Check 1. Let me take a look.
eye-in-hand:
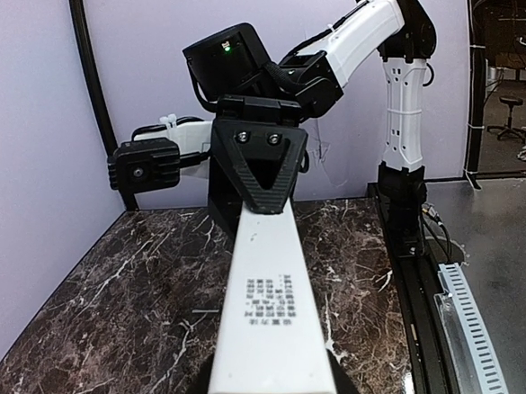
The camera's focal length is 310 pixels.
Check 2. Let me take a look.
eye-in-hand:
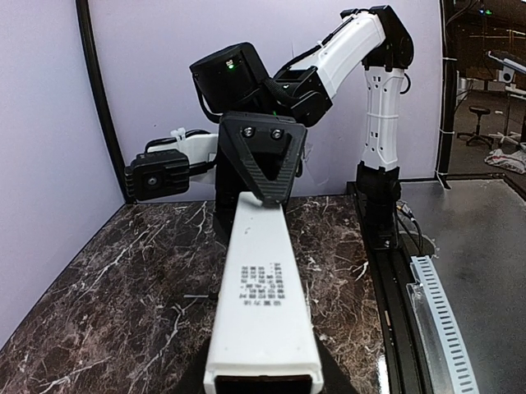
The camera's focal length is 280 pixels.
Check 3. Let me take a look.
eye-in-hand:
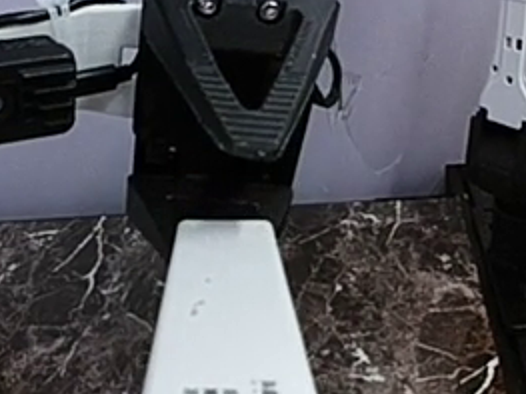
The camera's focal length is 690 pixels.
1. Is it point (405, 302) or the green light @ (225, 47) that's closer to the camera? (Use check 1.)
The green light @ (225, 47).
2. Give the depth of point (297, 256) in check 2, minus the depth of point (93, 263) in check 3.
-16.4 centimeters.
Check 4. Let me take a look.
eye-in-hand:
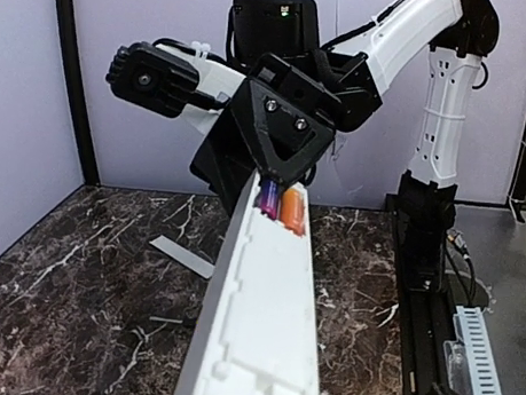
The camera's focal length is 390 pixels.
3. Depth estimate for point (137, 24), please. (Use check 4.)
76.6 centimeters.
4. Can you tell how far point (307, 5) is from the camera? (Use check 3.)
22.3 centimeters.
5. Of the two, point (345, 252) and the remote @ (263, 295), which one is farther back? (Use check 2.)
Point (345, 252).
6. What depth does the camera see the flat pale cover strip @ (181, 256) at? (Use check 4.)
63.9 centimeters.
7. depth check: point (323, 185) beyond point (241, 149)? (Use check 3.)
Yes.
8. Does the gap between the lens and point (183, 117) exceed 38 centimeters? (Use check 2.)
Yes.
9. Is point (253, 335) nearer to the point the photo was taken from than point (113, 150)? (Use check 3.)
Yes.
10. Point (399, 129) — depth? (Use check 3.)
80.0 centimeters.
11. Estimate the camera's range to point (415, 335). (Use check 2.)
33.9 centimeters.
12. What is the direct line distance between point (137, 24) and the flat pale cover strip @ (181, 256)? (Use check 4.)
50.9 centimeters.
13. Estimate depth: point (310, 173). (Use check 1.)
80.8 centimeters.
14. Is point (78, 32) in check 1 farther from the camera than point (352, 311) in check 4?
Yes.
